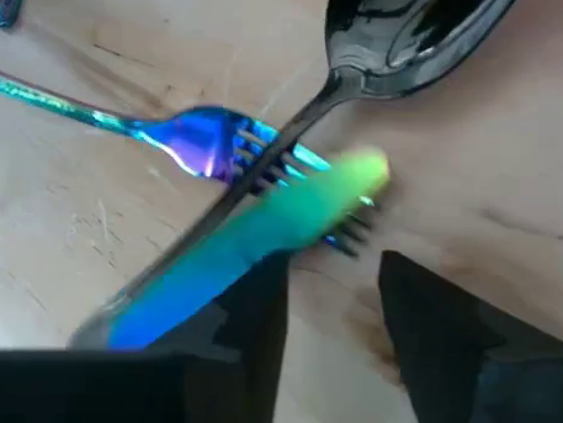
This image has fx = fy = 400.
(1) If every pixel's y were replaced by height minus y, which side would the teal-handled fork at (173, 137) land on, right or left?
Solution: Left
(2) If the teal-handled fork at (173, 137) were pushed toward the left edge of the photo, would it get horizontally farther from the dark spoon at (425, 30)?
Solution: Yes
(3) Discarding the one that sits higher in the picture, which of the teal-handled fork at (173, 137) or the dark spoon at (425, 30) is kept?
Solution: The teal-handled fork
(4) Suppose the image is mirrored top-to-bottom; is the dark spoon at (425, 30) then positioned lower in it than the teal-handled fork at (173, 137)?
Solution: Yes
